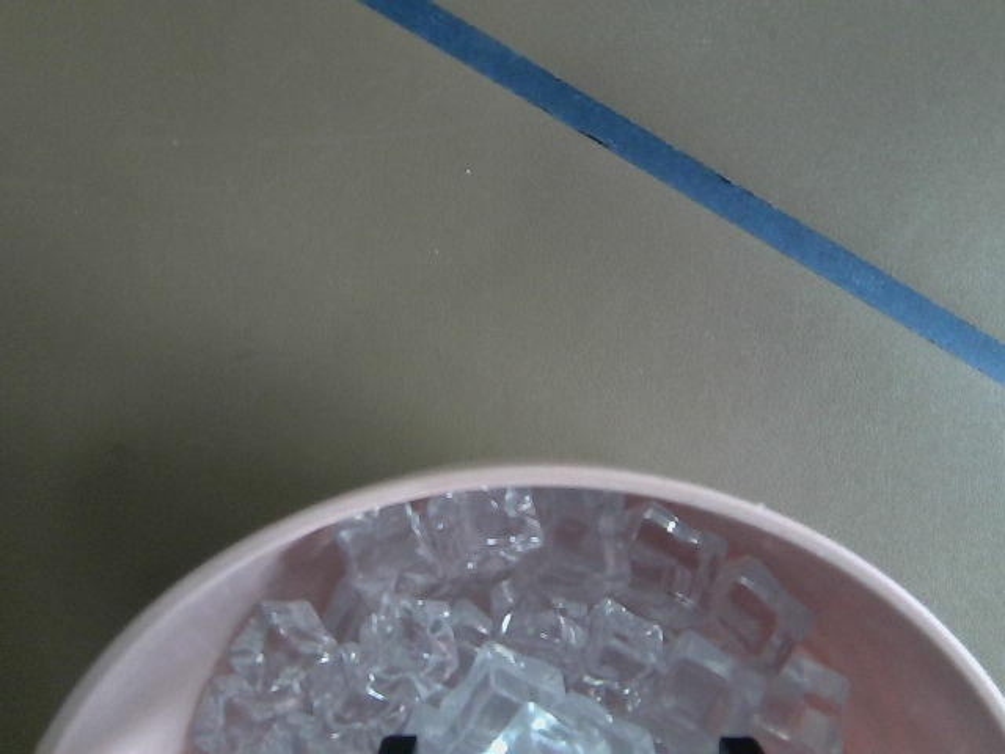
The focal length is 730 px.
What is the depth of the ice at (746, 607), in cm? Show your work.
Physical span ~ 2.5 cm
Endpoints: (715, 581), (794, 647)
Span in pixels = sqrt((794 - 715)**2 + (647 - 581)**2) = 103 px
Depth = focal length * physical span / span in pixels = 730 * 2.5 / 103 = 17.7 cm
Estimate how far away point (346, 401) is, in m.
0.219
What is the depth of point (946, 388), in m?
0.218
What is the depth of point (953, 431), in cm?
21.9
